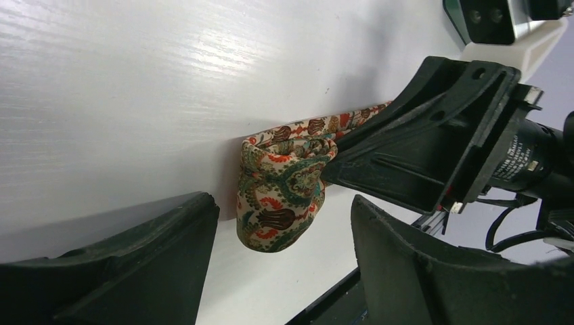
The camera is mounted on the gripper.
If I wanted my jaws lined up with the fabric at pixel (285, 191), how far would I slide sideways in inches?
Answer: Probably 0.1 inches to the right.
